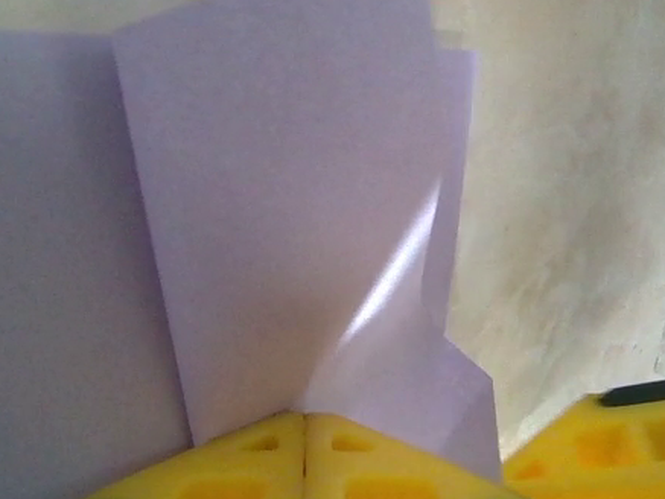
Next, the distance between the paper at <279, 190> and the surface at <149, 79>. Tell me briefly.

They're about 2.4 cm apart.

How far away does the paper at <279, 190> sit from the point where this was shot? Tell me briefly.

About 8.1 cm from the camera.

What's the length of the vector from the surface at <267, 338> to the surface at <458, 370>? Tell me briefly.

Estimated: 5.7 cm.

